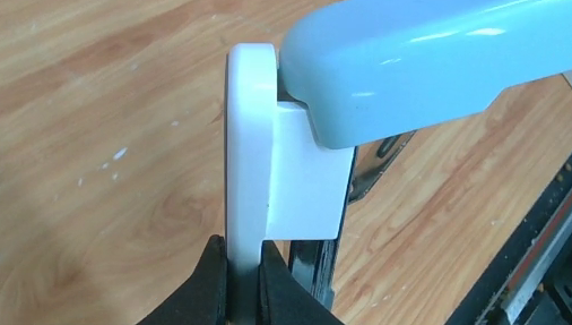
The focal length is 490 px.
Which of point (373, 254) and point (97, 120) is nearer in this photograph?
point (97, 120)

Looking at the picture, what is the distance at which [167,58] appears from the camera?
29.2cm

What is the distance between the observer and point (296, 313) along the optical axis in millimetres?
88

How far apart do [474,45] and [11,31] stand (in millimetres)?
244

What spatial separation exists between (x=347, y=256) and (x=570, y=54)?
23.3 cm

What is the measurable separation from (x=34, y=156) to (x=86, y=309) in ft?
0.265

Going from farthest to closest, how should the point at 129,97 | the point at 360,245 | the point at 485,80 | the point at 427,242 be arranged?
the point at 427,242 → the point at 360,245 → the point at 129,97 → the point at 485,80

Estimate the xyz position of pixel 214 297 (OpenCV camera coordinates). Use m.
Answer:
(-0.014, 0.027, 0.094)

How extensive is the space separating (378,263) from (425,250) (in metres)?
0.045

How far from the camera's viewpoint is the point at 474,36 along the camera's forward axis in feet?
0.296

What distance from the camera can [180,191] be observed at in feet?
0.886

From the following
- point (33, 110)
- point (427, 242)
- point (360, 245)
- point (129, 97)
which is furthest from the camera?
point (427, 242)

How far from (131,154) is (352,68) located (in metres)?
0.197

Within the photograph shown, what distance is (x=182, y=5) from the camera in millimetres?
310

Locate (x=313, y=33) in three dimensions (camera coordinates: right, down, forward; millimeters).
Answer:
(5, -25, 95)

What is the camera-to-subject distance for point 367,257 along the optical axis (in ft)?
1.054

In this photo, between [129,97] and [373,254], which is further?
[373,254]

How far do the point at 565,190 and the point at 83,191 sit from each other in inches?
16.42

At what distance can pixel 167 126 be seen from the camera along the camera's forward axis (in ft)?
0.915

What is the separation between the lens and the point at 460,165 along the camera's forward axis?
0.394 metres

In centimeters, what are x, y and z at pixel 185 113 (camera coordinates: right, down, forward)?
(-6.0, -2.9, 28.7)

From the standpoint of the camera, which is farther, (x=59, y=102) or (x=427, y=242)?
(x=427, y=242)

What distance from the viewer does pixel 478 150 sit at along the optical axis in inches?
16.20
